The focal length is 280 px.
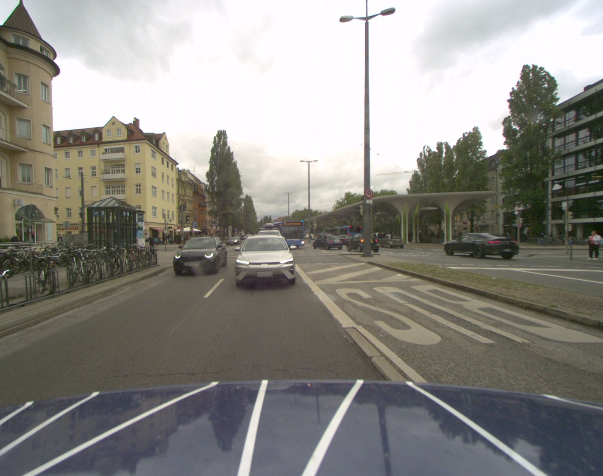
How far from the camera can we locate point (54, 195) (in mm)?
23128

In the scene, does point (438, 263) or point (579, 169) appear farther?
point (579, 169)

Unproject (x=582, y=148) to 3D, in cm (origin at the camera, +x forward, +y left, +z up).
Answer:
(4663, -3983, 1292)

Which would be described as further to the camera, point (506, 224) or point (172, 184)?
point (506, 224)

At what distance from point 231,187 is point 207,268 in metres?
68.1

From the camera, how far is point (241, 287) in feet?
26.4

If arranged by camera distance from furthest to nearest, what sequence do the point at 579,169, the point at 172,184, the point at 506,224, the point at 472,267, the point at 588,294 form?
the point at 506,224
the point at 172,184
the point at 579,169
the point at 472,267
the point at 588,294

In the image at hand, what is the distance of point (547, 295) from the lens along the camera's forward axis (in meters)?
7.12

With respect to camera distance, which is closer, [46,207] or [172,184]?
[46,207]

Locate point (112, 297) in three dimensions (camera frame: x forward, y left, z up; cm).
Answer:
(726, 535, -169)

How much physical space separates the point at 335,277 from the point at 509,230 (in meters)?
68.6

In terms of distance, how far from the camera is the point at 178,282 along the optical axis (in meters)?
9.93

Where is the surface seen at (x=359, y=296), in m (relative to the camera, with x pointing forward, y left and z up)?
(7.48, -1.41, -1.50)

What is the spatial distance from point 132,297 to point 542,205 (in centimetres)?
5929

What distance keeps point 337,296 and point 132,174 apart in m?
48.8

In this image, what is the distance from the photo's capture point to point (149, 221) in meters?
44.6

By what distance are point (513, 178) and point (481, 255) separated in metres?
40.1

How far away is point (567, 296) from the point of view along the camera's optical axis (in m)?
7.97

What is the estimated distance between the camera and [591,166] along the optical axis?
148 feet

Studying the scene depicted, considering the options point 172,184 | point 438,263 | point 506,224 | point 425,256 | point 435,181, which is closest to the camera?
point 438,263

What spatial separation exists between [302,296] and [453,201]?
39069 mm

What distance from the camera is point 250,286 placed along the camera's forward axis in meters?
7.44

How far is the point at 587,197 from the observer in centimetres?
4735
